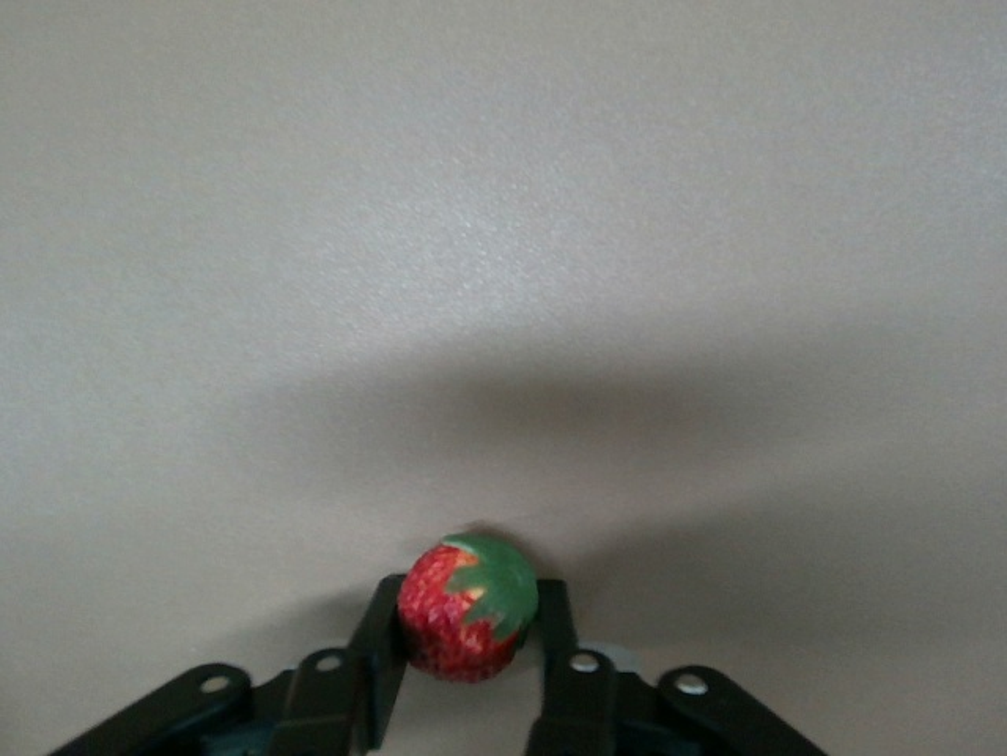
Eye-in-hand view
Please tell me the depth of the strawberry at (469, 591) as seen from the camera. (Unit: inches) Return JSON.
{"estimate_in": 5.3}
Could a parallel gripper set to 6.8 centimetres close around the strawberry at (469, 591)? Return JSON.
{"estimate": true}
